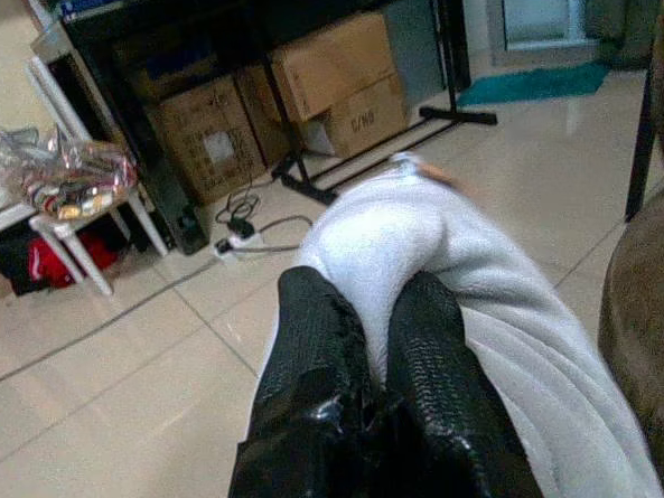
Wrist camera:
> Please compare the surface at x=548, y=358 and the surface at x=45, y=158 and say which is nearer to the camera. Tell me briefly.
The surface at x=548, y=358, by the look of it.
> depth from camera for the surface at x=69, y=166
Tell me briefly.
44.2 in from the camera.
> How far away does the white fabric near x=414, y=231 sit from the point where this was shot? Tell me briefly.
Roughly 3.4 in from the viewpoint.
